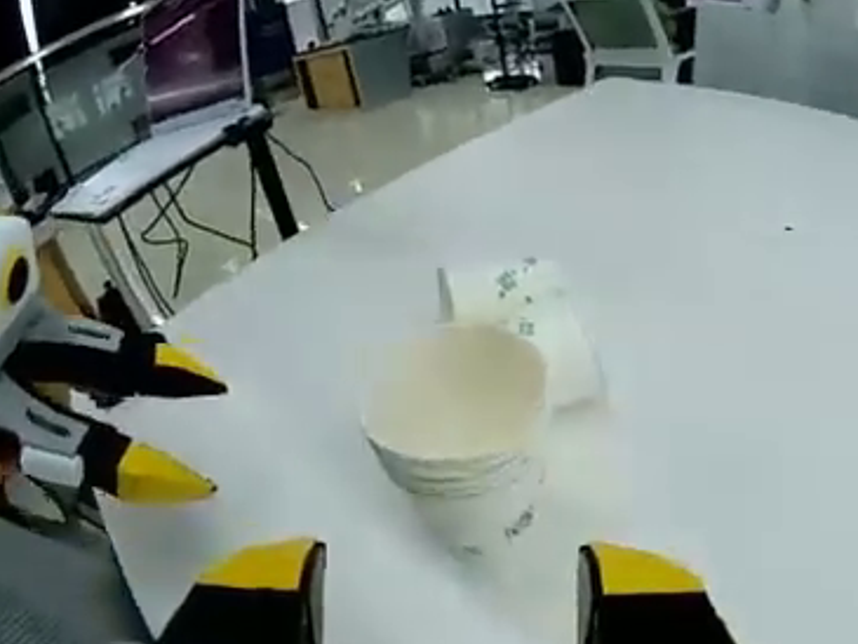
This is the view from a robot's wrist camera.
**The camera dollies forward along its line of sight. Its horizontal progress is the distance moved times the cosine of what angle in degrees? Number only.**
36

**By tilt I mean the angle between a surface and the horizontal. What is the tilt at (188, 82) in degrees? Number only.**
74

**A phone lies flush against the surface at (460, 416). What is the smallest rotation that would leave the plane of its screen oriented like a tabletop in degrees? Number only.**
8

